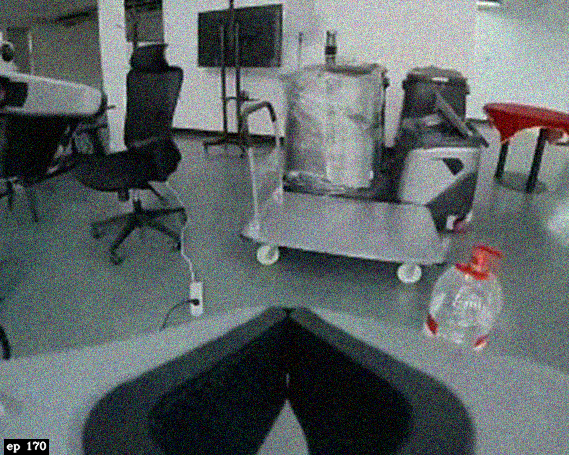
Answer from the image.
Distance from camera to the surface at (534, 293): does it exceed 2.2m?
No
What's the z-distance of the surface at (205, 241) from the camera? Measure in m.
Roughly 2.0m
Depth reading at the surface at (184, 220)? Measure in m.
Roughly 2.2m
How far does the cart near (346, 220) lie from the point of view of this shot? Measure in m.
Roughly 1.9m
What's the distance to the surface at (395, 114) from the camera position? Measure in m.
Roughly 3.3m
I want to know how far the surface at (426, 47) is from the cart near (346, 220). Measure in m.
Roughly 2.3m
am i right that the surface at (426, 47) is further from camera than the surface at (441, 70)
Yes
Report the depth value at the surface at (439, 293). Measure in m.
Roughly 1.1m
